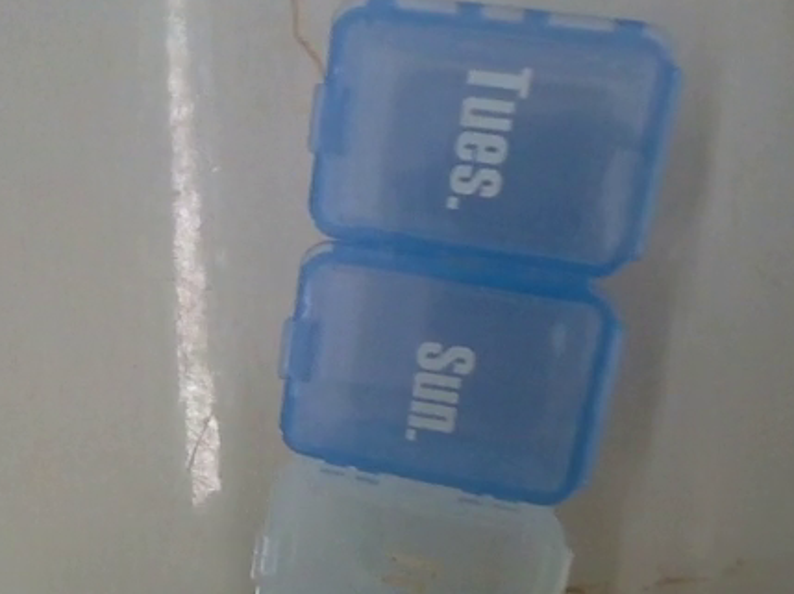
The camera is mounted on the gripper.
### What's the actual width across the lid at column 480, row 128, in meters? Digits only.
0.027

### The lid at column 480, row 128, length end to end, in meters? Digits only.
0.042

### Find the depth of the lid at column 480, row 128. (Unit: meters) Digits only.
0.085

